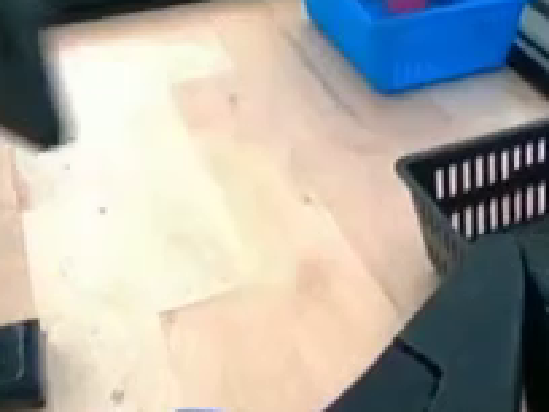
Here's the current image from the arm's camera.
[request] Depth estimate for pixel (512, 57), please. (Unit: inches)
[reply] Pixel (512, 57) sits about 21 in away.
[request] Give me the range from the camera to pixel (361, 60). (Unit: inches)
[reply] Its depth is about 21 in.
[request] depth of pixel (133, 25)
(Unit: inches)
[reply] It's about 25 in away.
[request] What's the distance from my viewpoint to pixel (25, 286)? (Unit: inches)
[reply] Maybe 16 in.
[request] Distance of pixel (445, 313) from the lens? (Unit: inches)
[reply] Roughly 3 in.
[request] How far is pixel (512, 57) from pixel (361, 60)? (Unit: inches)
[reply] 4 in
